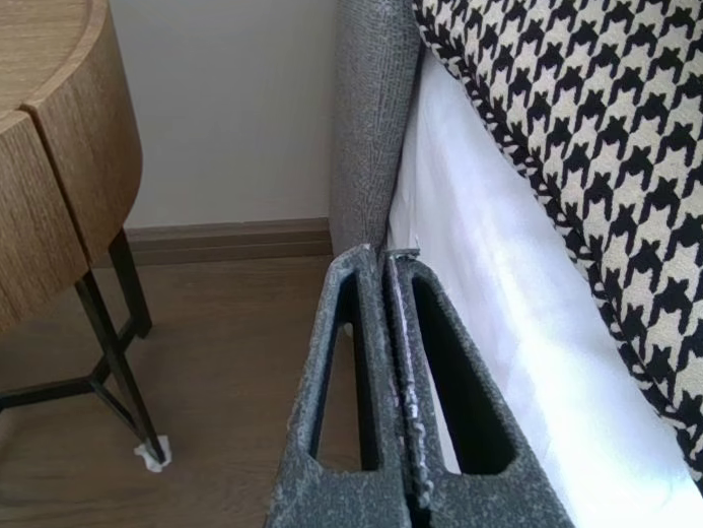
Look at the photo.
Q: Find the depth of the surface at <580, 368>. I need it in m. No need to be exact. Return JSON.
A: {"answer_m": 0.34}
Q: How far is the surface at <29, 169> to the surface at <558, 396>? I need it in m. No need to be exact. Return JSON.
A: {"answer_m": 0.35}
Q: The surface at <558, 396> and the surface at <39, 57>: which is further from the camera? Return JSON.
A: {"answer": "surface at <39, 57>"}
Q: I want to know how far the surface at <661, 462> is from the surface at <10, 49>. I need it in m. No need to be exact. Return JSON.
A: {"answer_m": 0.46}
